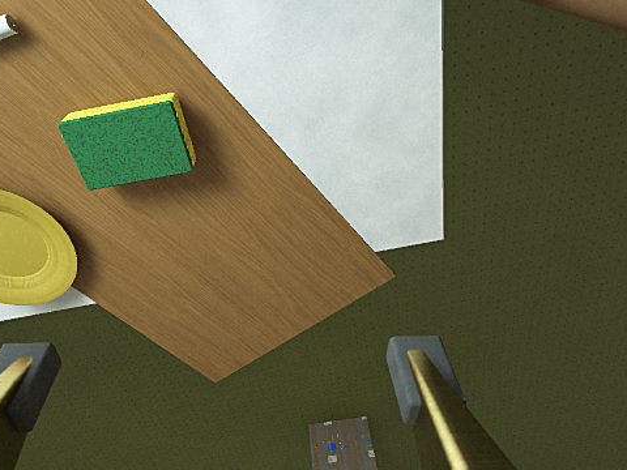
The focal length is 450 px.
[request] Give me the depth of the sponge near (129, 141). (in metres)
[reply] 0.37 m
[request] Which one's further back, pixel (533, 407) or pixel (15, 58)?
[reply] pixel (533, 407)
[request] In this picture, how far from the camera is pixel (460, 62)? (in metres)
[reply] 1.20 m
